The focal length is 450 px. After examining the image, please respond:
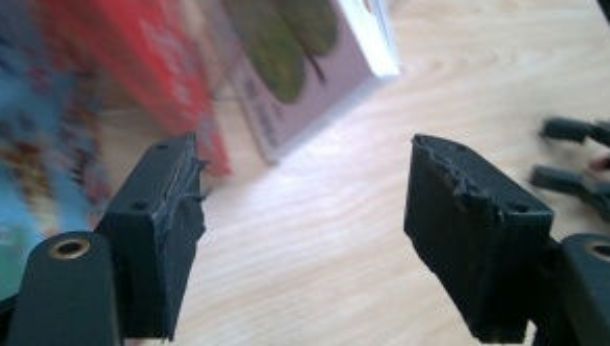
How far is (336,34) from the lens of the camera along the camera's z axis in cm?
22.8

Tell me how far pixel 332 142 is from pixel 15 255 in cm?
25.8

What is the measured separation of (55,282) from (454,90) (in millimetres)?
438

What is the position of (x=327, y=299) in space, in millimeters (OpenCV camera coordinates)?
(15, 87, 319)

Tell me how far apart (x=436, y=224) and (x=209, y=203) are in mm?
221

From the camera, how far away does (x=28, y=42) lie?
187mm

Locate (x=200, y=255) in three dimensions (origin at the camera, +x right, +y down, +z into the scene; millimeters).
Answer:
(-67, 53, 285)

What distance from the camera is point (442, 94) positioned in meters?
0.44

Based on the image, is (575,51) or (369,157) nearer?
(369,157)

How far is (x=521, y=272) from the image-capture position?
79 millimetres

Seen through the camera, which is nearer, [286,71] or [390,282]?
[286,71]

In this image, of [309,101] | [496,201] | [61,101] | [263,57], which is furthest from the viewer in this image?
[263,57]

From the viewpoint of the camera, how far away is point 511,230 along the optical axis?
0.07 m

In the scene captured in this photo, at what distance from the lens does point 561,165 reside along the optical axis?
0.49 m

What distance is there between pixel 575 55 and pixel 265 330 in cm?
50.7

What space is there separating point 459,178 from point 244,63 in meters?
0.24

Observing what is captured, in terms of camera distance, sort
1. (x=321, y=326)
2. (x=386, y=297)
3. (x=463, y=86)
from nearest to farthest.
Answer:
(x=321, y=326) < (x=386, y=297) < (x=463, y=86)

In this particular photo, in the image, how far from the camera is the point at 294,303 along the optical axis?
1.003 feet

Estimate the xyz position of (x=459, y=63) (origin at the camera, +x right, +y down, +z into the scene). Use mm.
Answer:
(152, -109, 464)

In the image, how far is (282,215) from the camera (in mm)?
321

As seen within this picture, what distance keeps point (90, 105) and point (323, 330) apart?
0.695 ft

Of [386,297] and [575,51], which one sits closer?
[386,297]

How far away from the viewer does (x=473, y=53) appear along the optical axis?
0.48 meters
